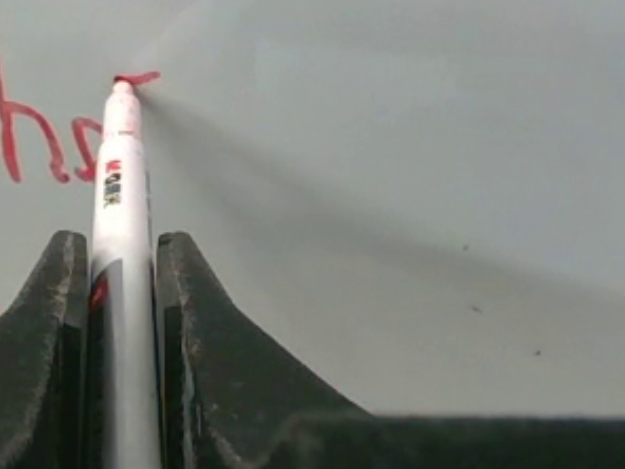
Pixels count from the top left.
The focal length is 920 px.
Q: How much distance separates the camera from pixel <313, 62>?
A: 18.9 cm
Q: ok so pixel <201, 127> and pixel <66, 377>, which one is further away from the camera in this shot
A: pixel <201, 127>
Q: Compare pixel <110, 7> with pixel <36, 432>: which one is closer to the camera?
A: pixel <36, 432>
